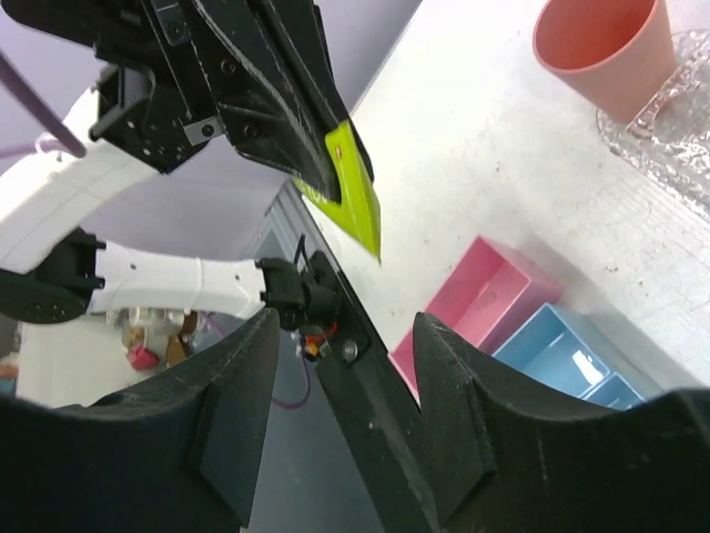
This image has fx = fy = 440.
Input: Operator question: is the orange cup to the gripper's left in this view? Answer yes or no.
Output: no
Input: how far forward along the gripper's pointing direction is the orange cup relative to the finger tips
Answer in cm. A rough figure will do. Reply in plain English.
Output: Ignoring sideways offset, the orange cup is ahead of the fingertips along the gripper's pointing direction by 24 cm.
